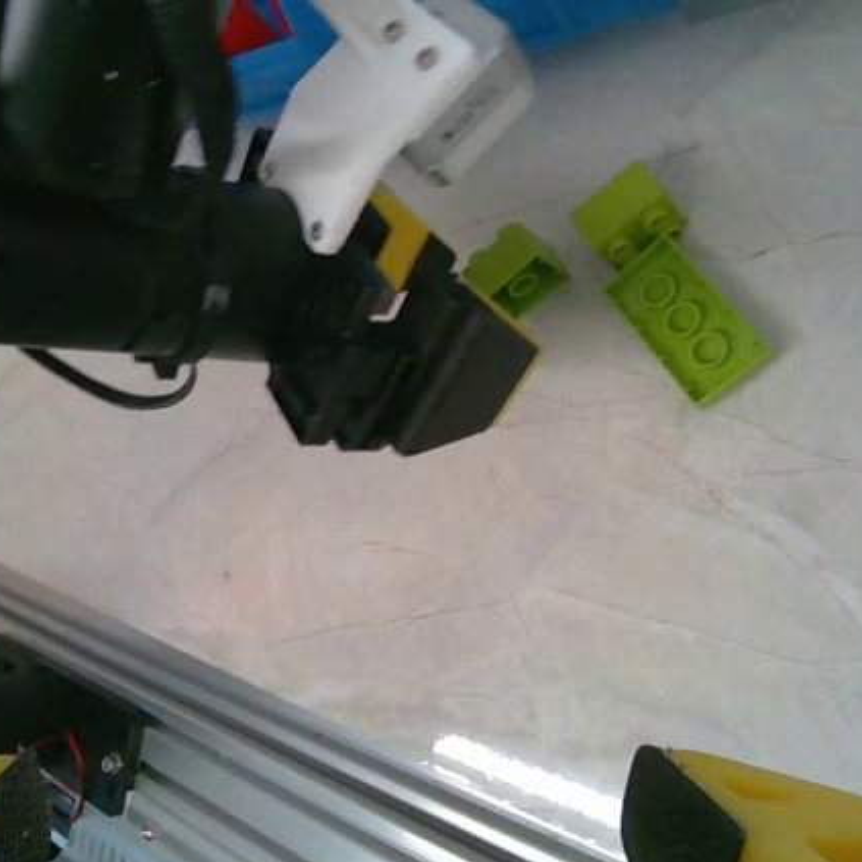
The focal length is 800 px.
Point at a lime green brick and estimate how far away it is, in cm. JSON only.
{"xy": [630, 212], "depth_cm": 29.8}
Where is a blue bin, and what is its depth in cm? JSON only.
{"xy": [270, 72], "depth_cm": 40.6}
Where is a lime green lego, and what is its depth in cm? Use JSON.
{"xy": [518, 270], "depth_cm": 32.6}
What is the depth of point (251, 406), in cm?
46.5
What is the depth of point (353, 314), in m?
0.23
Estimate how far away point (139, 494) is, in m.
0.53
